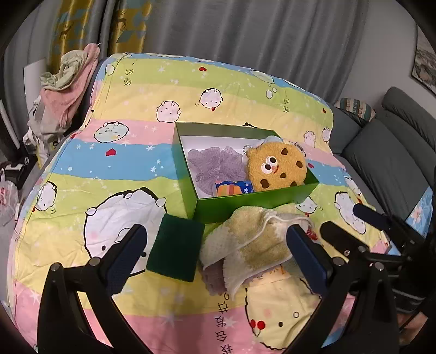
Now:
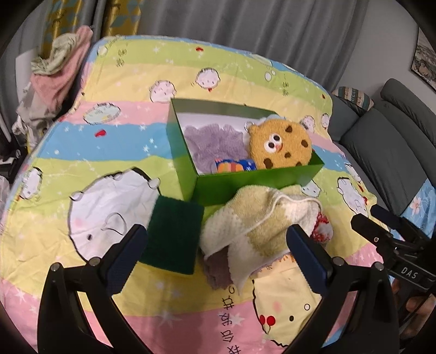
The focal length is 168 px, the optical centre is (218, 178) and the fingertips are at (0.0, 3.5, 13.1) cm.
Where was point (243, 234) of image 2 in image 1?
[237, 249]
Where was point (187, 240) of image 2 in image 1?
[189, 253]
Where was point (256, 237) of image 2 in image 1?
[248, 252]
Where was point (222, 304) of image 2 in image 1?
[218, 308]
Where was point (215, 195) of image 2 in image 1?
[214, 214]
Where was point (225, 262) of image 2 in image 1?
[220, 273]
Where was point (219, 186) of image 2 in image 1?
[218, 206]
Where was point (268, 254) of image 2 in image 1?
[258, 267]
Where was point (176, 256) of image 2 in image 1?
[179, 266]
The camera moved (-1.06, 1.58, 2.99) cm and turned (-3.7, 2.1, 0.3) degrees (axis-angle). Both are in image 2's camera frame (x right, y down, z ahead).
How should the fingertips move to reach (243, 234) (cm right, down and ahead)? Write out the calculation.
Match in image 1: (237, 249)
Lens distortion: small
With the camera's turn undone = (237, 249) rotated by (3.7, -2.1, -0.3) degrees = (231, 236)
Parallax in x = 231 - 243 = -12 px
Pixels from centre = 231 - 218 = 13 px
Depth = (focal length * move right - pixels from centre * move ahead) / parallax = (168 * (-1.06) - 13 * 2.99) / (-12) = (-178.08 - 38.87) / (-12) = -216.95 / (-12) = 18.1 cm
Right of the camera: about 2.8 cm
Down from the camera: about 6.4 cm
From the fingertips = (right, down, depth) - fingertips = (2.8, 6.4, 18.1) - (0.0, 3.5, 13.1) = (2.8, 2.9, 5.0) cm
If I closed now, would that point be between the fingertips? no
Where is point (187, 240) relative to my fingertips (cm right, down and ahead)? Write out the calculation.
Match in image 1: (189, 253)
Lens distortion: small
With the camera's turn undone = (189, 253) rotated by (3.7, -2.1, -0.3) degrees = (184, 241)
Parallax in x = 184 - 187 = -3 px, too small to triangulate
Depth: about 17.2 cm
Right of the camera: about -3.4 cm
Down from the camera: about 6.8 cm
From the fingertips = (right, down, depth) - fingertips = (-3.4, 6.8, 17.2) - (0.0, 3.5, 13.1) = (-3.4, 3.3, 4.1) cm
If I closed now, would that point be between the fingertips? no
